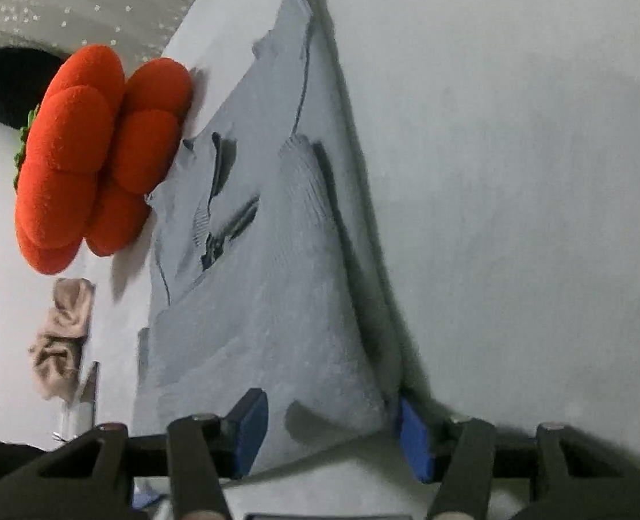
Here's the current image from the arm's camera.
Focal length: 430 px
Input: Would you say the red pumpkin-shaped cushion at pixel (96, 157) sits under 740 mm away from the camera?
Output: yes
Input: Could you estimate how far the spot at (28, 27) is from the camera? Answer in millimeters. Digits only.
Output: 1760
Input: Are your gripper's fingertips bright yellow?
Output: No, the fingertips are blue.
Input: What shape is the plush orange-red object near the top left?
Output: It is rounded and puffy, with bulging lobes like a pumpkin.
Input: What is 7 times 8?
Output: It's 56
Input: Work out how far the spot at (535, 351) is from the camera's viewpoint. Answer in millimeters. Digits only.
Output: 112
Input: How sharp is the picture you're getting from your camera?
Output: Somewhat soft and grainy
